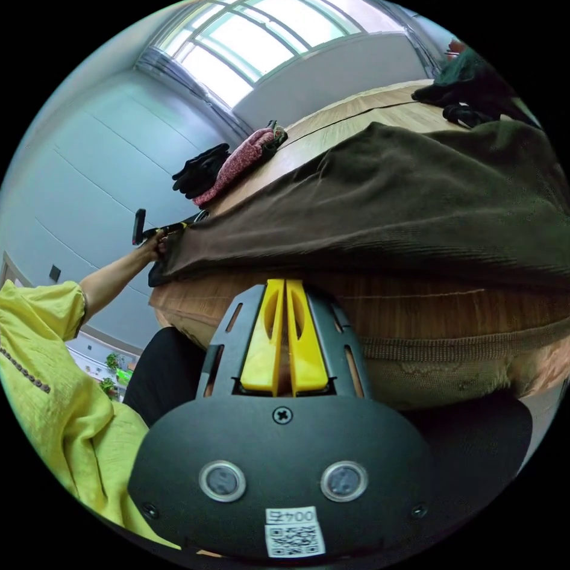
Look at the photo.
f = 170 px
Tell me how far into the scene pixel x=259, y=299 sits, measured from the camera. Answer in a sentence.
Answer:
The distance between the lens and pixel x=259, y=299 is 10 centimeters.
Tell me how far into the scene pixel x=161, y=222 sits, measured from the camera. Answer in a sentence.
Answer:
The distance between the lens and pixel x=161, y=222 is 118 centimeters.
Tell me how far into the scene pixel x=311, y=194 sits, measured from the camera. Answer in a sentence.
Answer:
The distance between the lens and pixel x=311, y=194 is 24 centimeters.
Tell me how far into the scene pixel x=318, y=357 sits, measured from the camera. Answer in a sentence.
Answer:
The distance between the lens and pixel x=318, y=357 is 7 centimeters.
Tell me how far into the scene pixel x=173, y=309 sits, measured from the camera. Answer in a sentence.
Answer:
The distance between the lens and pixel x=173, y=309 is 43 centimeters.
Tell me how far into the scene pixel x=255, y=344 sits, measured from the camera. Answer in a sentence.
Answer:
The distance between the lens and pixel x=255, y=344 is 7 centimeters.
